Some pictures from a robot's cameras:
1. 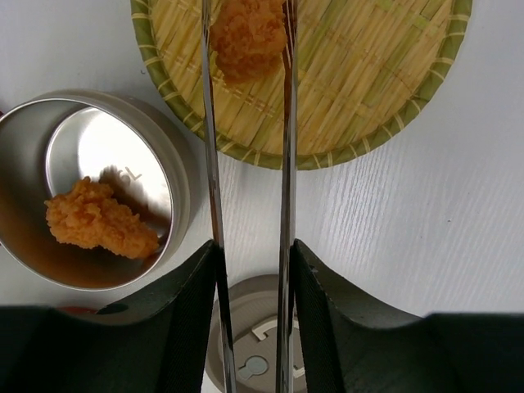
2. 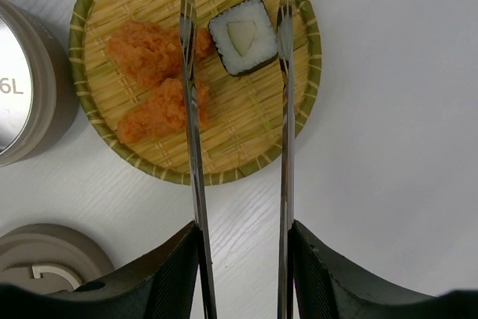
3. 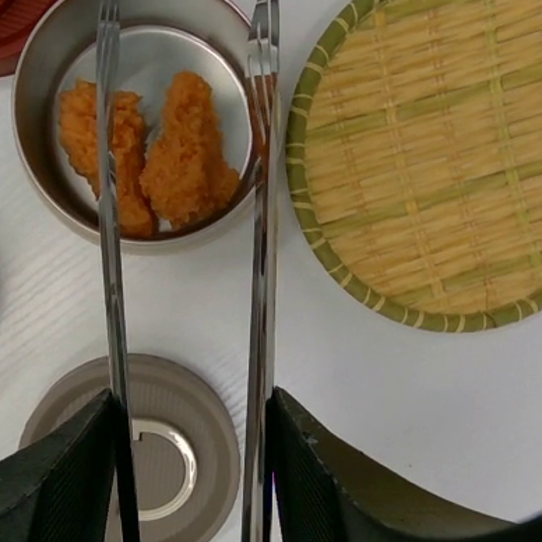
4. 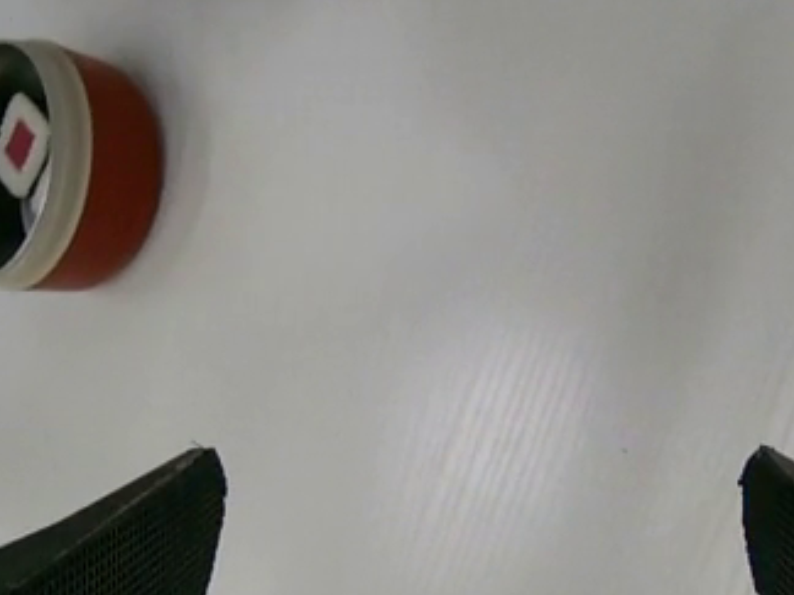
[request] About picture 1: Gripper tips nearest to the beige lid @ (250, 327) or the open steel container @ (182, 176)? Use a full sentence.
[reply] Among the beige lid @ (250, 327) and the open steel container @ (182, 176), the end effector's fingertips are closer to the open steel container.
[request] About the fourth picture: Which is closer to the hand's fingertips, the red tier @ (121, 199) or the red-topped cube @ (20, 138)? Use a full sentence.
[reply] For the red tier @ (121, 199) versus the red-topped cube @ (20, 138), the item nearer the tool tip is the red tier.
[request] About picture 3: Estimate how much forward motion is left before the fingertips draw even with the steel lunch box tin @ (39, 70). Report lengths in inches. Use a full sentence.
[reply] Ignoring sideways offset, the steel lunch box tin @ (39, 70) is ahead of the fingertips along the gripper's pointing direction by 6 inches.
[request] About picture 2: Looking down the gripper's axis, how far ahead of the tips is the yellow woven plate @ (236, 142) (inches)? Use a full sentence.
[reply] Projected onto the approach axis, the distance from the fingertips to the yellow woven plate @ (236, 142) comes to 4 inches.
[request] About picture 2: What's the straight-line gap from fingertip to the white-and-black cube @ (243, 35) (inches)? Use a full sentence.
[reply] From the fingertips, the distance to the white-and-black cube @ (243, 35) comes to 5 inches.
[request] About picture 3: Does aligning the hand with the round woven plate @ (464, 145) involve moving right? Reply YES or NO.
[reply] YES
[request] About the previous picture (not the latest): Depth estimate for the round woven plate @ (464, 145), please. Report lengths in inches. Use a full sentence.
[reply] The round woven plate @ (464, 145) lies at roughly 11 inches from the camera.
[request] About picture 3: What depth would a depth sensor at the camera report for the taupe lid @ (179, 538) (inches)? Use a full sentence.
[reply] The picture puts the taupe lid @ (179, 538) at a depth of 11 inches.
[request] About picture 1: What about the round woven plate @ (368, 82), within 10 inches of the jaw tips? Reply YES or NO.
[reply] YES
